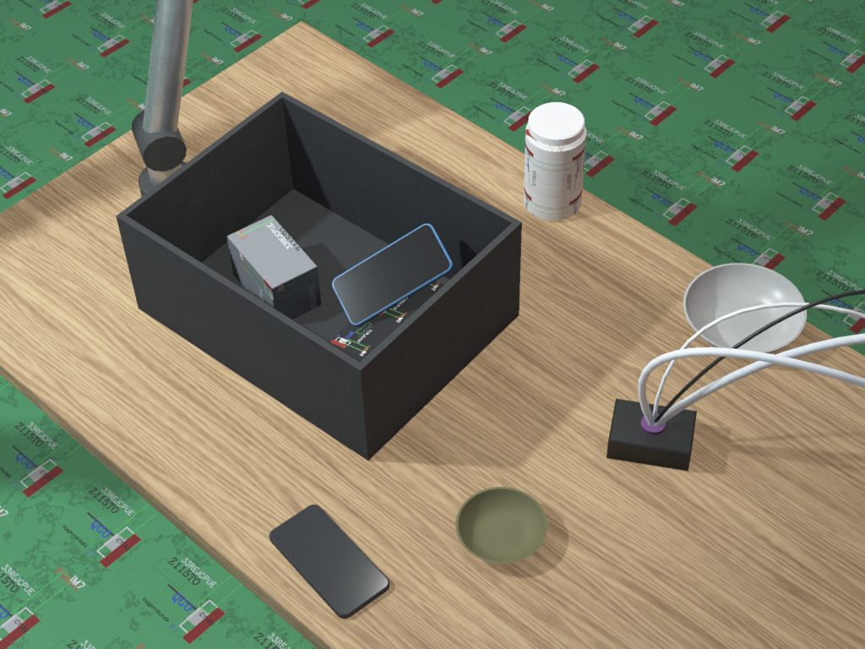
How long would a straight line from the jar near column 554, row 161 to the spot at column 329, row 589 be?
0.65 meters
Which has the larger depth value, the bowl near column 739, row 293 or the spot at column 329, row 589?
The bowl near column 739, row 293
Give me the depth of the spot at column 202, row 330.
1.95 meters
Tell me the distance from the viewpoint to the jar near column 554, row 161.
2.04 meters
